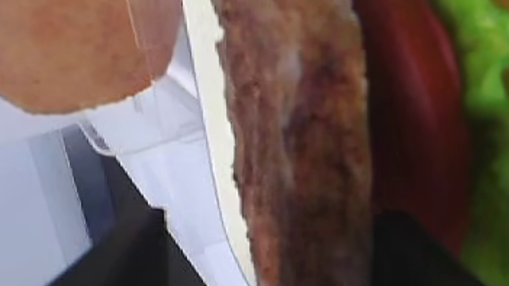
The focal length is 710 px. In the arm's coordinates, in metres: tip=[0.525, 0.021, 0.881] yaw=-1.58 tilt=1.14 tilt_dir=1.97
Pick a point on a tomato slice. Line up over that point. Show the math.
Tomato slice: at (419, 115)
Going straight down, the gripper lands at: (280, 243)
Offset right in the image ≈ -0.003 m
Offset up in the image ≈ 0.016 m
Image right, in the arm's axes = (cos(yaw), sin(yaw)) = (cos(-1.58), sin(-1.58)) = (-0.009, -1.000)
Image up, in the arm's axes = (-sin(yaw), cos(yaw)) = (1.000, -0.009)
Move = offset right · image right + offset up · image up = -0.003 · (-0.009, -1.000) + 0.016 · (1.000, -0.009) = (0.016, 0.003) m
Goal = tip + move = (0.525, 0.021) + (0.016, 0.003) = (0.541, 0.024) m
Distance to move = √(0.016² + 0.003²) = 0.016 m
Already lined up (within 0.02 m)? 0.016 < 0.02, so yes
